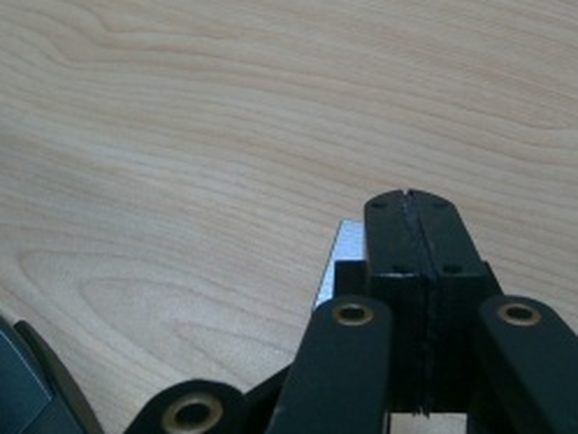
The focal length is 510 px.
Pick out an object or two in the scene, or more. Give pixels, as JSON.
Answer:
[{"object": "staple block", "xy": [337, 258]}]

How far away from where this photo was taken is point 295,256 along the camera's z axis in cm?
17.8

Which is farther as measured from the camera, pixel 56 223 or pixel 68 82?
pixel 68 82

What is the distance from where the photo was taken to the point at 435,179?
186mm

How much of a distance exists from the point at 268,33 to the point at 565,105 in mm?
142

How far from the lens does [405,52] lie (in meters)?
0.227

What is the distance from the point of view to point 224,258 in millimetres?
183

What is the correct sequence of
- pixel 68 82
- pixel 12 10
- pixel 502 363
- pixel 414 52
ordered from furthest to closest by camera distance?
pixel 12 10, pixel 68 82, pixel 414 52, pixel 502 363

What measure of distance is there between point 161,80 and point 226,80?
0.030 meters

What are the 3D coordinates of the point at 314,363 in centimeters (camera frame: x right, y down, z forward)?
(0.3, 1.8, 6.2)

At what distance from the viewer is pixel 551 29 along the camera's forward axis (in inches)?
8.74

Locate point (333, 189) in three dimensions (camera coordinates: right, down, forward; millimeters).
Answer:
(17, -11, 191)

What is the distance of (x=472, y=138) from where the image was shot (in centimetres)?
19.4

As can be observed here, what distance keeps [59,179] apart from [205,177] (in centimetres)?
5.9

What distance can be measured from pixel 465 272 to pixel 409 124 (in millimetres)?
137

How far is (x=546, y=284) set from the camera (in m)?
0.157

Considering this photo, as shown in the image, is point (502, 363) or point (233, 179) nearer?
point (502, 363)

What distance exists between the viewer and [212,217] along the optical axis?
0.193 meters
